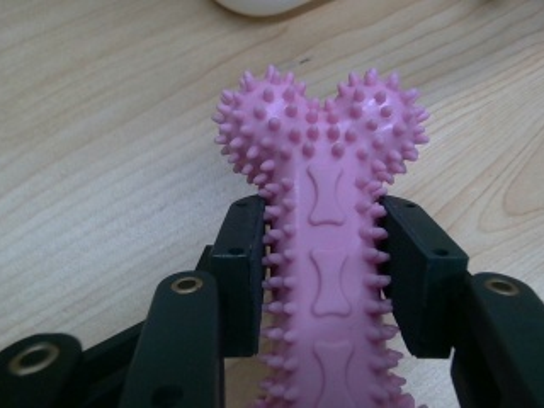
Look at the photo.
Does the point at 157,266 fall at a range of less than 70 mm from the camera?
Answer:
nope
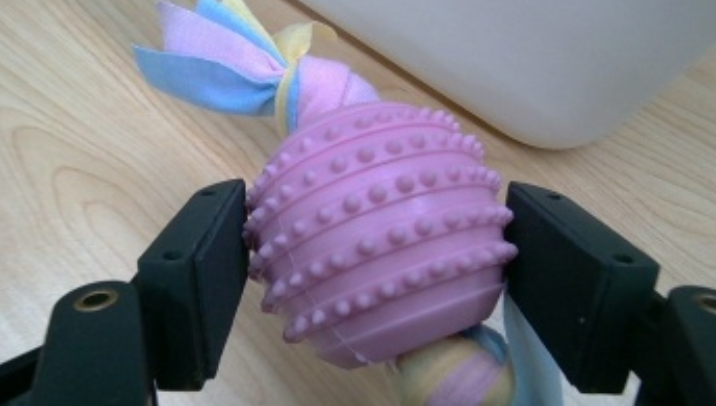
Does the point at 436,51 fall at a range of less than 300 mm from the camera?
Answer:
yep
